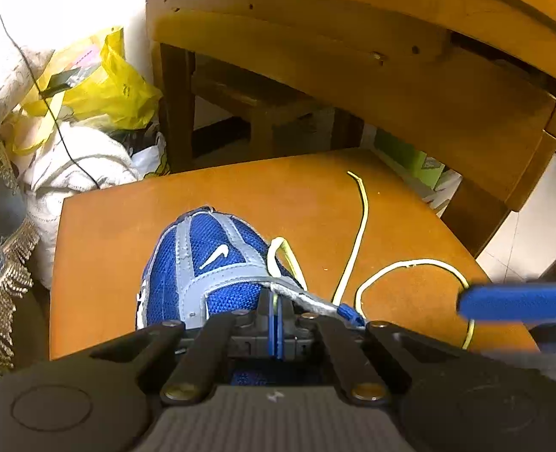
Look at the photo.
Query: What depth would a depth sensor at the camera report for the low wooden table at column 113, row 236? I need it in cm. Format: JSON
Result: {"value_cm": 26.9}
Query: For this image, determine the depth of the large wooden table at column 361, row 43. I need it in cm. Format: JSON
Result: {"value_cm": 29.2}
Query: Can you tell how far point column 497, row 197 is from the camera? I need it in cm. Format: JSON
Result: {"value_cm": 28.2}
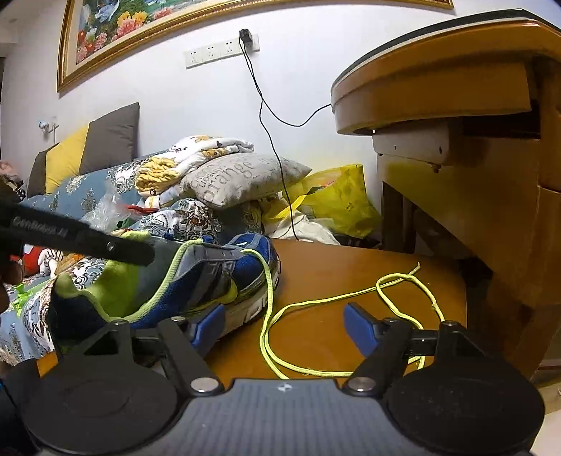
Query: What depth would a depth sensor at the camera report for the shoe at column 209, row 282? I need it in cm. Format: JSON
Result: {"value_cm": 21.1}
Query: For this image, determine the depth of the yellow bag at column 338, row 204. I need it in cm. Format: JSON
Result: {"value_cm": 82.6}
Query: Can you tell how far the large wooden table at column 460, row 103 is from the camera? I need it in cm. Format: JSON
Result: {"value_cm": 16.5}
